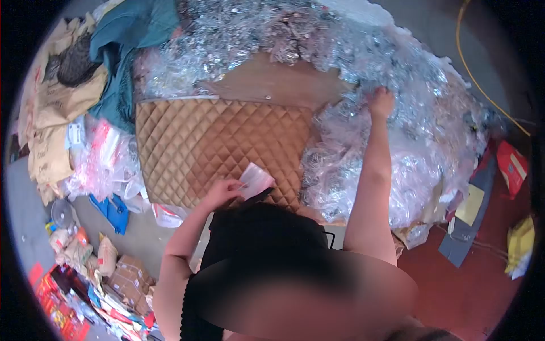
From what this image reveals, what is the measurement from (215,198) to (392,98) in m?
0.655

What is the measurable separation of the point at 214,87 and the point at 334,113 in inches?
16.88

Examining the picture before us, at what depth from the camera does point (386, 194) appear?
322 millimetres

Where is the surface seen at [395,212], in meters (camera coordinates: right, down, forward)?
(0.556, 0.178, 0.659)

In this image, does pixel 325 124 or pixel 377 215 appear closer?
pixel 377 215

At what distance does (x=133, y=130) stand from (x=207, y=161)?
0.305 meters

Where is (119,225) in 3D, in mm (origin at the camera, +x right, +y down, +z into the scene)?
(-1695, 557, 1267)

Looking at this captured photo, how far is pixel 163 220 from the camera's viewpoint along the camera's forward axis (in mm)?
905

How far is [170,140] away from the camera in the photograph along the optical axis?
20.82 inches

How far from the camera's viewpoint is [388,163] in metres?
0.366

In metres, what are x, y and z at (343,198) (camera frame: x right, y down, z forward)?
(0.243, 0.086, 0.595)

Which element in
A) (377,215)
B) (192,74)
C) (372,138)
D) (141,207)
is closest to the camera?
(377,215)

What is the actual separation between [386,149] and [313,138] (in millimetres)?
273

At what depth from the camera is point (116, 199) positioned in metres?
1.151

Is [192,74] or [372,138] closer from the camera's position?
[372,138]

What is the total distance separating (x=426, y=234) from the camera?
999 millimetres

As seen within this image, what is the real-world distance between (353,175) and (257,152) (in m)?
0.337

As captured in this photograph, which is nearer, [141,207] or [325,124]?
[325,124]

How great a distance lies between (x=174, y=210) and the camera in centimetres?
81.5

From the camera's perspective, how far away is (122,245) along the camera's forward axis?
4.467 ft

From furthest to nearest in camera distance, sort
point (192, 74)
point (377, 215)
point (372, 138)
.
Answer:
point (192, 74)
point (372, 138)
point (377, 215)

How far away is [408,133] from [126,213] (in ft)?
7.507

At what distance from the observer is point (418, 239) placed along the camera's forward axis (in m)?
1.042
